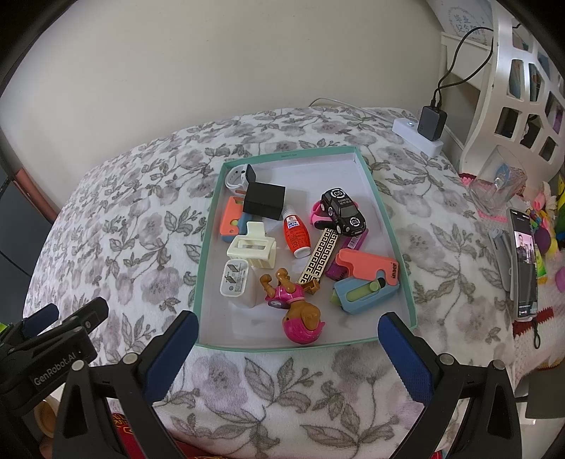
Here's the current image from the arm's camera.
narrower than 1.9 inches, the black toy car? Write 1 for yes and 0 for no.
1
What's the camera's distance to the teal-rimmed box?
13 inches
